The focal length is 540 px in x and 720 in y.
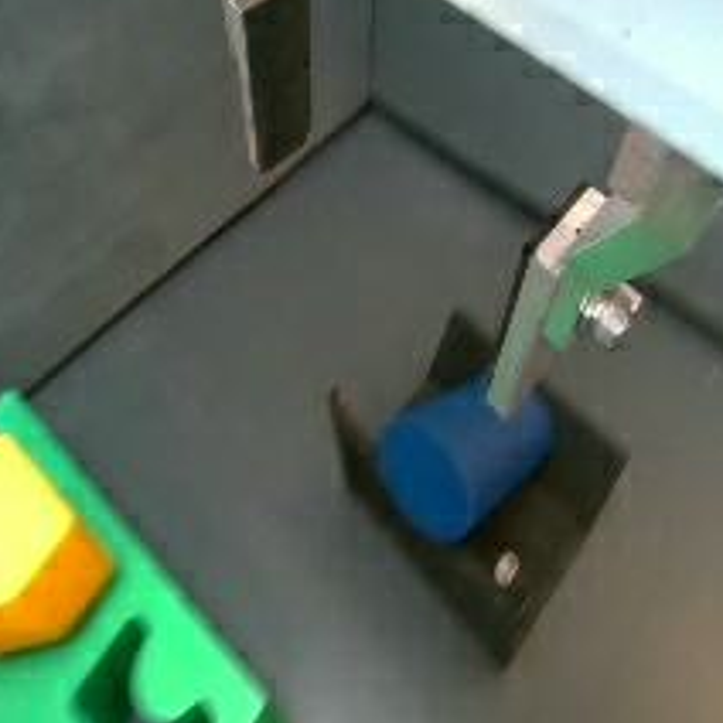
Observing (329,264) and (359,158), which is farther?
(359,158)

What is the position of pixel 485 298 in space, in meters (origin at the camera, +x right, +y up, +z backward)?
(0.091, 0.035, -0.394)

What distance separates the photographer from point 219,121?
17.46 inches

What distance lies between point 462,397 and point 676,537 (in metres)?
0.143

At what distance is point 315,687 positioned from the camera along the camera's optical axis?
0.928 ft

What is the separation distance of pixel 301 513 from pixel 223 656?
3.72 inches

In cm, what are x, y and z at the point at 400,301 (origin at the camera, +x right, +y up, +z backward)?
(2.9, 3.3, -40.0)

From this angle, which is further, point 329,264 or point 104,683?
point 329,264

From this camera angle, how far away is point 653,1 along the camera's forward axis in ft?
0.210

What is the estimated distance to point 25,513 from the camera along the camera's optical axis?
0.755 ft

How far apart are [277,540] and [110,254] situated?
0.221 meters

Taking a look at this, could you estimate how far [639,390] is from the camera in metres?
0.348

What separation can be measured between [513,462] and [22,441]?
282 millimetres

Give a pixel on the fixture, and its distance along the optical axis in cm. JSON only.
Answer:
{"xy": [526, 574], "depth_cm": 29.3}

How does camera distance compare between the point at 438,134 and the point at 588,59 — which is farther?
the point at 438,134

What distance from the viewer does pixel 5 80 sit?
375 mm

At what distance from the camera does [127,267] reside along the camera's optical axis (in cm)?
41.4

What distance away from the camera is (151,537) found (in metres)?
0.330
